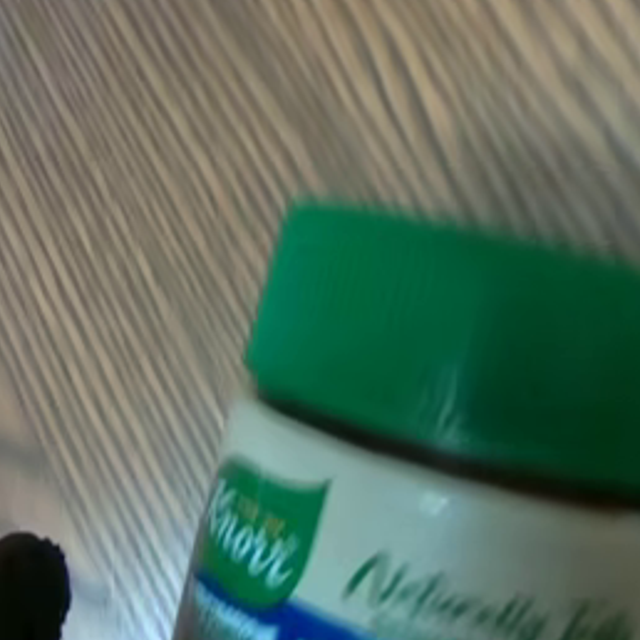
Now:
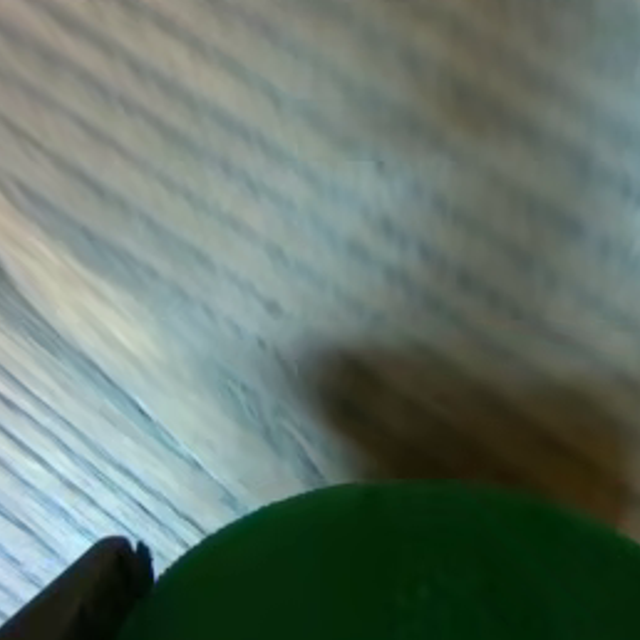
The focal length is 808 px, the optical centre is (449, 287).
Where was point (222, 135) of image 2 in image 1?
out of view
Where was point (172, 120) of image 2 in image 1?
out of view
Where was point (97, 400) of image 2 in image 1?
out of view
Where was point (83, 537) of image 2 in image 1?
out of view
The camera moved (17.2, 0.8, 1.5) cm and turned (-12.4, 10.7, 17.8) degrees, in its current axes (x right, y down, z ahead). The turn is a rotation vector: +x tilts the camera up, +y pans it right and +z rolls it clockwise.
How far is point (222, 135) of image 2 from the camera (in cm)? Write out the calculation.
In image 1: out of view, so can't triangulate
Depth ≈ 12.0 cm
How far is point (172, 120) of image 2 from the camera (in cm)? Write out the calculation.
In image 1: out of view, so can't triangulate
Depth ≈ 12.0 cm
